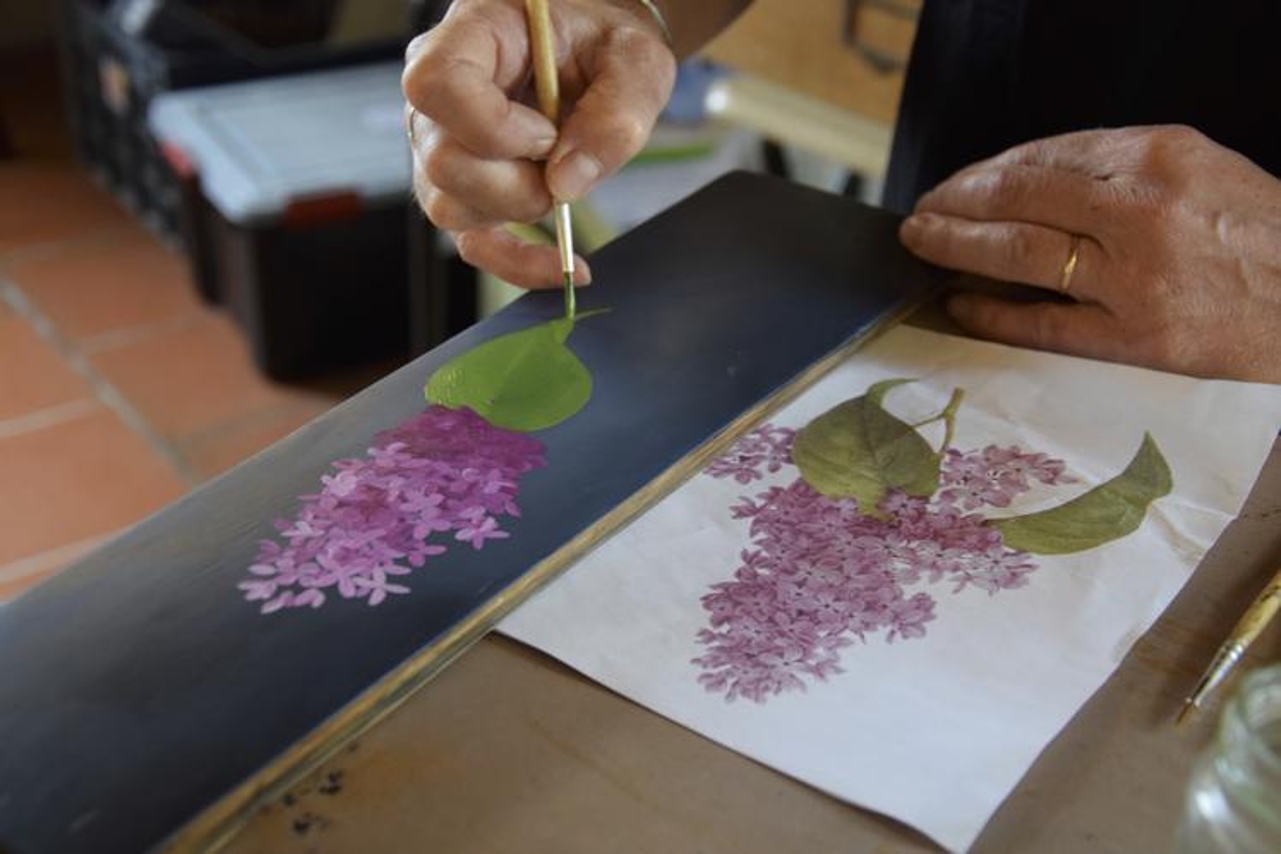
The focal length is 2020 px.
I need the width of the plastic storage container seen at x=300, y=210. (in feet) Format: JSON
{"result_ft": 1.3}
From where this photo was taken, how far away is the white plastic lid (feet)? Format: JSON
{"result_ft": 8.7}
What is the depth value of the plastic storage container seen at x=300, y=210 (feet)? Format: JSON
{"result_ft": 8.3}
